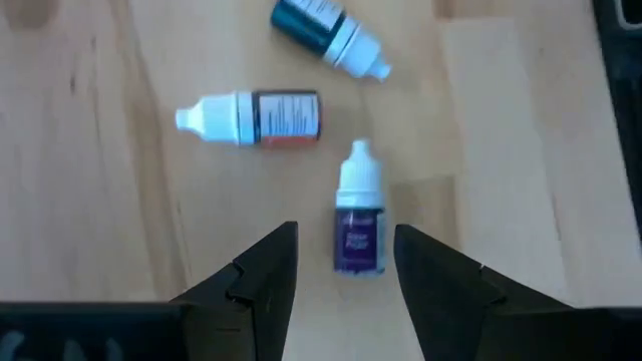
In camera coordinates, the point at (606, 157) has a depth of 16.9cm.
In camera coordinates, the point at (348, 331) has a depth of 12.9cm.
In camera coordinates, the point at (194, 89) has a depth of 12.0cm.
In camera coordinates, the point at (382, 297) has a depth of 13.3cm.
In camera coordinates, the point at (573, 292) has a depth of 15.8cm.
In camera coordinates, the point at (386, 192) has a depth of 13.7cm.
